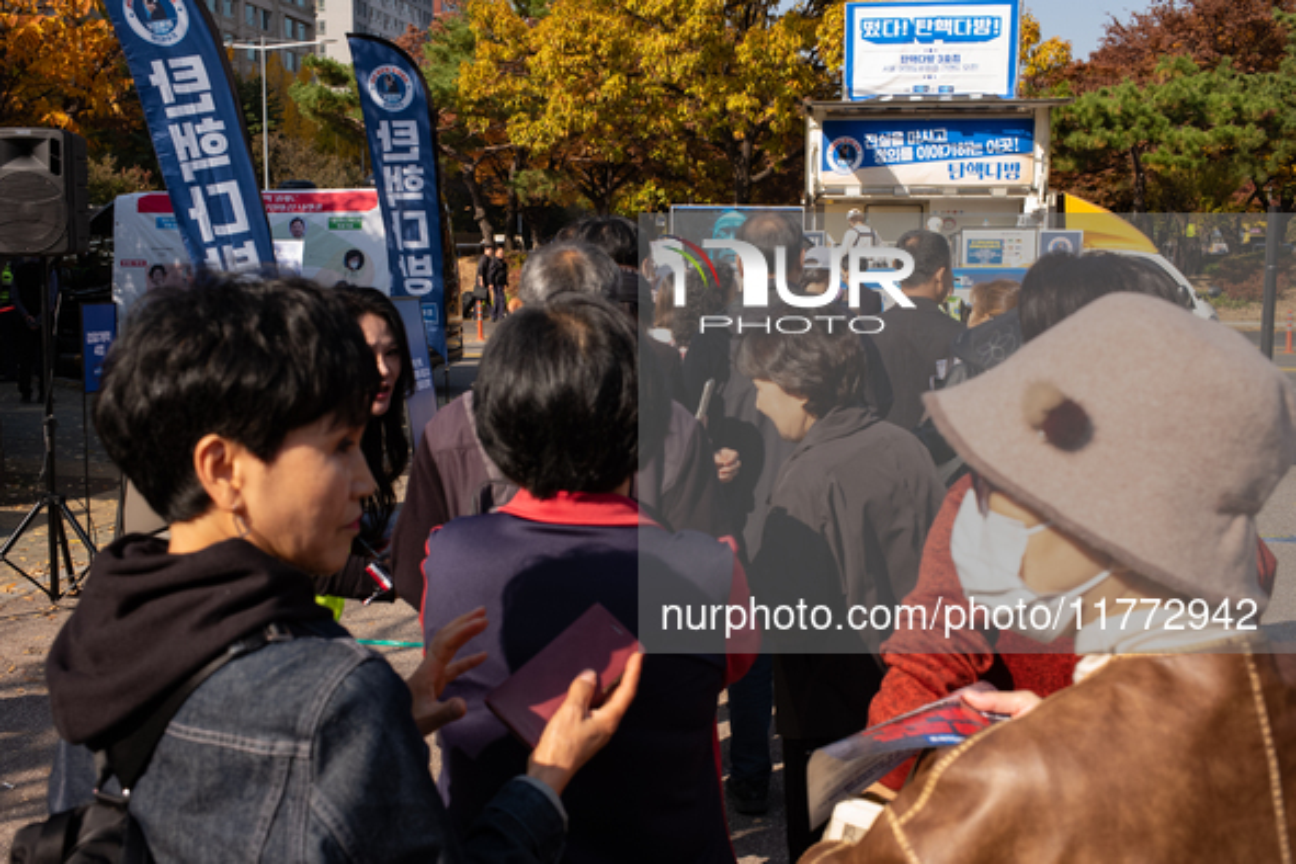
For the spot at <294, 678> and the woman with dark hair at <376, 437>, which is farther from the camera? The woman with dark hair at <376, 437>
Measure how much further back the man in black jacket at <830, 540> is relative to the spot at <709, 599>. 0.41 meters
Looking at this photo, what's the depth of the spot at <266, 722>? 2.33 meters
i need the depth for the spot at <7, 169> 5.72 meters
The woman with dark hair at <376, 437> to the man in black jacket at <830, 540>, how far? 1.45 meters
